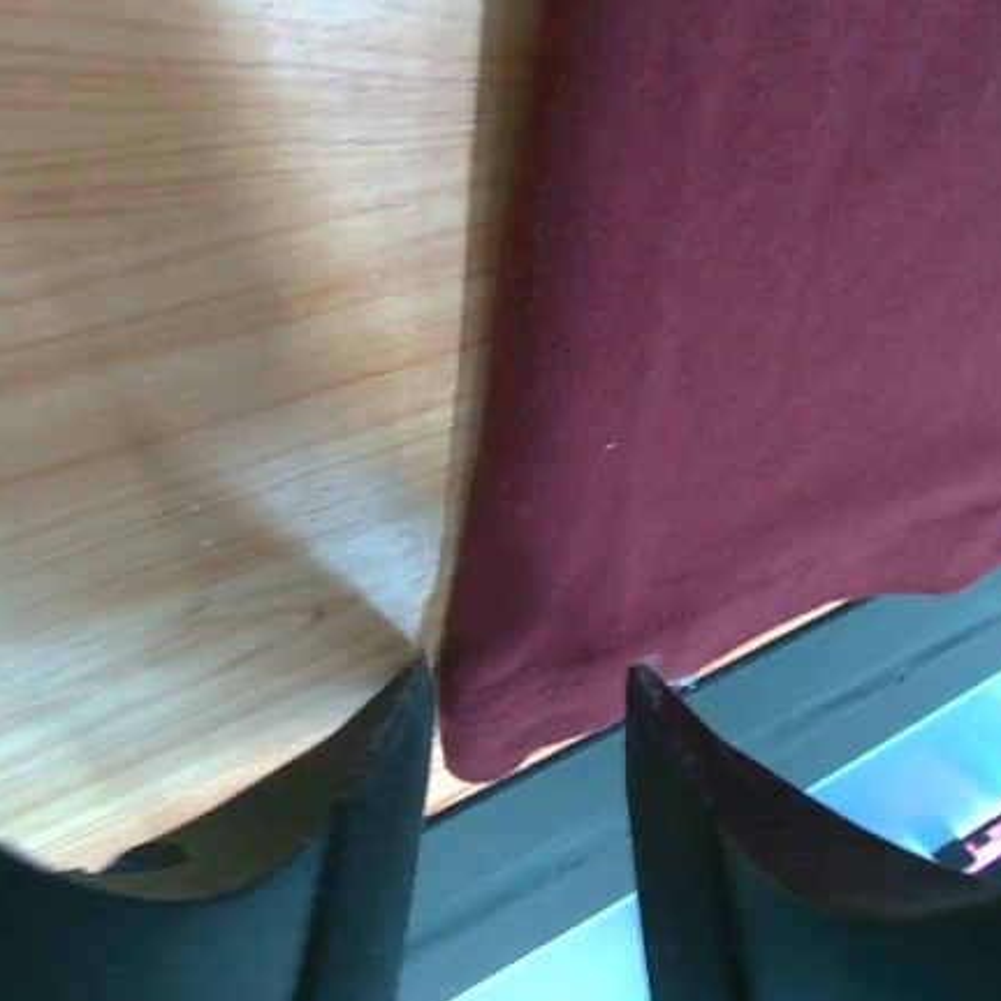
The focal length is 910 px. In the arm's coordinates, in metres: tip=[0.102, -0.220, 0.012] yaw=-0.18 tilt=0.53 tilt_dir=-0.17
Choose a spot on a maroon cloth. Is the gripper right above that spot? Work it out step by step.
Maroon cloth: at (881, 279)
Going straight down, the gripper lands at: (514, 673)
Error right in the picture ≈ 0.060 m
Error up in the picture ≈ 0.057 m
Picture right, in the arm's axes = (cos(yaw), sin(yaw)) = (cos(-0.18), sin(-0.18)) = (0.984, -0.179)
Picture up, in the arm's axes = (-sin(yaw), cos(yaw)) = (0.179, 0.984)
Move = error right × picture right + error up × picture up = 0.060 × (0.984, -0.179) + 0.057 × (0.179, 0.984) = (0.069, 0.045) m
Target = tip + move = (0.102, -0.220) + (0.069, 0.045) = (0.171, -0.175) m
Distance to move = √(0.069² + 0.045²) = 0.082 m
Lined up (within 0.02 m)? 0.082 ≥ 0.02, so no
